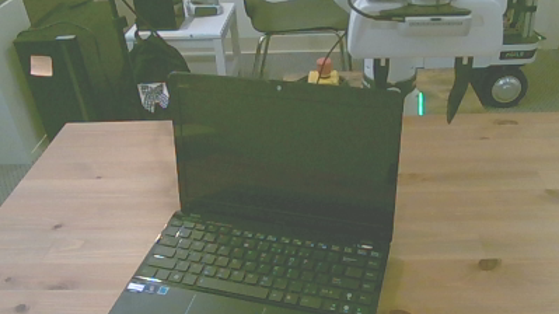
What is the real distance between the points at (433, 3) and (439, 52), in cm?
6.8
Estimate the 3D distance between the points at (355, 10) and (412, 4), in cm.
7.1
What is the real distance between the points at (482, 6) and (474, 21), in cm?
2.1
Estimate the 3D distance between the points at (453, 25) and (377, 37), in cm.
9.5
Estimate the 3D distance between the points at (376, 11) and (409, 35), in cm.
5.4
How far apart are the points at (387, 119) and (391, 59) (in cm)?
8.6
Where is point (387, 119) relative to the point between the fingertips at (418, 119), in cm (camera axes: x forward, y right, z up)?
-1.1, -4.5, -0.1
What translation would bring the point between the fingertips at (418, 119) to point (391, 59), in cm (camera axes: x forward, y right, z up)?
-5.0, -4.5, 7.5
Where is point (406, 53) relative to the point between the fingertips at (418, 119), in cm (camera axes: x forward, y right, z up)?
-6.0, -2.6, 8.1
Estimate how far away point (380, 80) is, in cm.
72.9
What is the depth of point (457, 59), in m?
0.71
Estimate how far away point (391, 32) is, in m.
0.69
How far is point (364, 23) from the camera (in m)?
0.69
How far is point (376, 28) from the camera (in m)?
0.69
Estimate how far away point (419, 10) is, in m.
0.67
